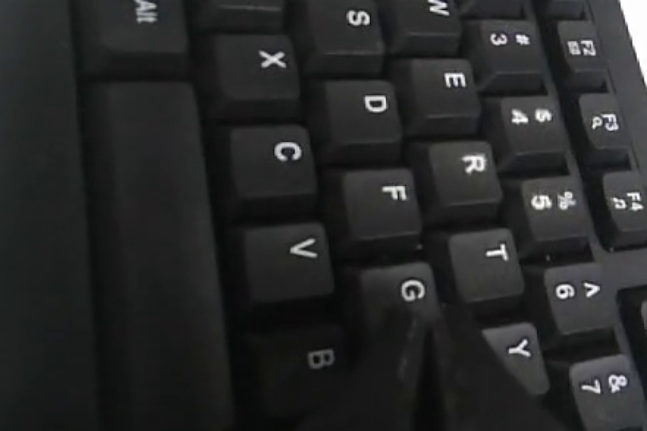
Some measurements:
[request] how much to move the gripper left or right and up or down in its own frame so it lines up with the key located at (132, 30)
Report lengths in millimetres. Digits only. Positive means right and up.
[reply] -51, 56
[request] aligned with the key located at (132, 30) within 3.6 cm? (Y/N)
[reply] N
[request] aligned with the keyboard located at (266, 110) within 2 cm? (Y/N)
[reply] N
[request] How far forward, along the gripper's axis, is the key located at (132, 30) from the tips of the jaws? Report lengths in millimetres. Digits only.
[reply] 30
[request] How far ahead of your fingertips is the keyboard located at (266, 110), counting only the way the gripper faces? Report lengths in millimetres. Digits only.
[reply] 30
